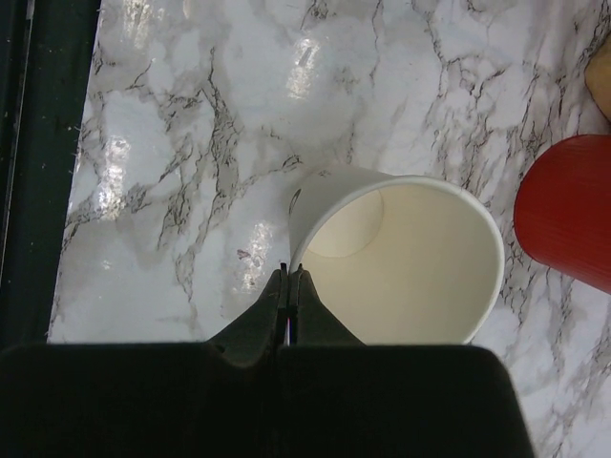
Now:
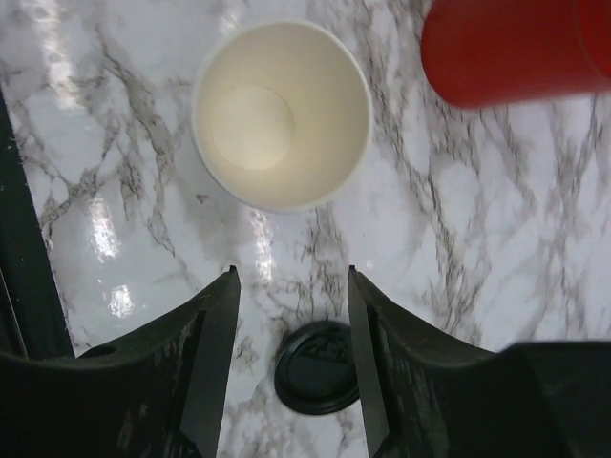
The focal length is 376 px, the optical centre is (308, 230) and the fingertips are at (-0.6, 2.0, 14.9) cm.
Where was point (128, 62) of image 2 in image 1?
[228, 95]
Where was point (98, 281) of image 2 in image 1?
[99, 297]
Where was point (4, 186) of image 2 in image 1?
[46, 165]
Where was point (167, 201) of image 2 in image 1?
[206, 245]
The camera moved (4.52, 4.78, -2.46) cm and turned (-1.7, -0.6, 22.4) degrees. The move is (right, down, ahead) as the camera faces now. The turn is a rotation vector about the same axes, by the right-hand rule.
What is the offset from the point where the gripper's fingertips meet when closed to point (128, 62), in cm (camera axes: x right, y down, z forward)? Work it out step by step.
Same point in image 1: (228, 95)
Lens distortion: small
Without the rotation = (228, 95) rotated by (1.7, 0.6, -22.4) degrees = (183, 123)
Parallax in y = 123 − 62 = 61 px
Pixels from centre = 123 − 230 = -107 px
Depth = (focal length × move down − pixels from centre × move ahead) ÷ parallax = (376 × 4.78 − (-107) × (-2.46)) ÷ 61 = (1797.28 − 263.22) ÷ 61 = 1534.06 ÷ 61 = 25.1 cm
Right of the camera ≈ -12.2 cm
Down from the camera ≈ -11.4 cm
From the fingertips = (right, down, depth) − fingertips = (-12.2, -11.4, 25.1) − (-0.6, 2.0, 14.9) = (-11.6, -13.4, 10.2) cm
If I closed now, would that point be between the fingertips? no
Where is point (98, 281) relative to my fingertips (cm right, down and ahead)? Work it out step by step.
Same point in image 1: (99, 297)
Lens distortion: small
Without the rotation = (99, 297) rotated by (1.7, 0.6, -22.4) degrees = (144, 358)
Parallax in y = 358 − 281 = 77 px
Pixels from centre = 358 − 230 = 128 px
Depth = (focal length × move down − pixels from centre × move ahead) ÷ parallax = (376 × 4.78 − 128 × (-2.46)) ÷ 77 = (1797.28 − (-314.88)) ÷ 77 = 2112.16 ÷ 77 = 27.4 cm
Right of the camera = (x − centre x) × depth ÷ focal length = (98 − 308) × 27.4 ÷ 376 = -15.3 cm
Down from the camera = (y − centre y) × depth ÷ focal length = (281 − 230) × 27.4 ÷ 376 = 3.7 cm
From the fingertips = (right, down, depth) − fingertips = (-15.3, 3.7, 27.4) − (-0.6, 2.0, 14.9) = (-14.7, 1.7, 12.5) cm
If I closed now, would that point be between the fingertips? no
